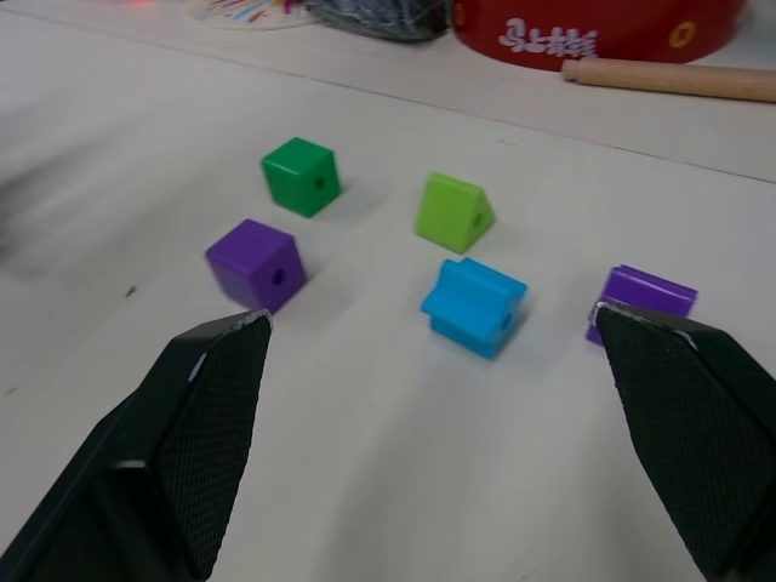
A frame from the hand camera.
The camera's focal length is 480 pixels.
Can you estimate how wide the blue block located at column 473, row 303 actually is?

3 cm.

Tell me the distance from the viewpoint to the blue block located at column 473, row 303.
A: 32 cm B: 18 cm C: 10 cm

B

what's the real distance the green block located at column 300, row 170 to the blue block located at column 473, row 303
A: 5 cm B: 12 cm

B

Guess how far the green block located at column 300, row 170 is from the lens.
A: 6 cm B: 24 cm C: 12 cm D: 50 cm

B

